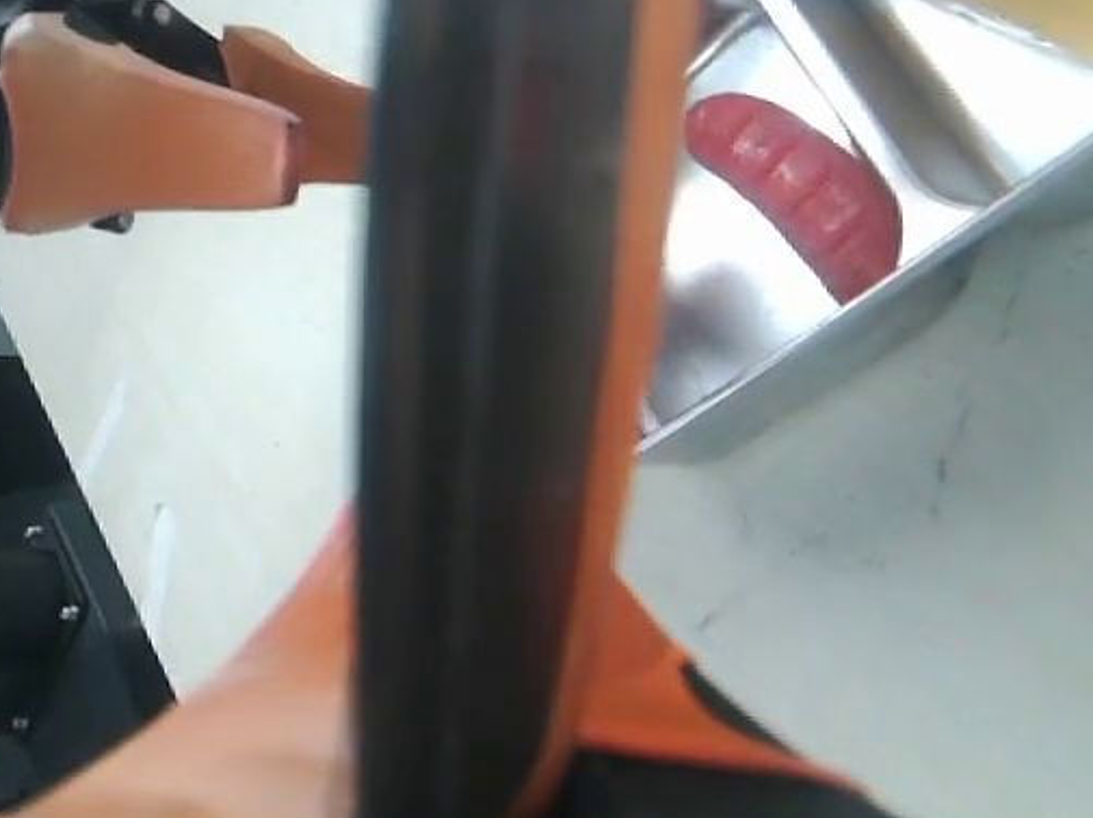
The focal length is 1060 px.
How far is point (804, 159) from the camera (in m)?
0.290
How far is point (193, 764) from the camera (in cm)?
6.6
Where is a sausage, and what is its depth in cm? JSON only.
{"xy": [823, 195], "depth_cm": 28.5}
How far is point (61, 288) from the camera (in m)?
0.752
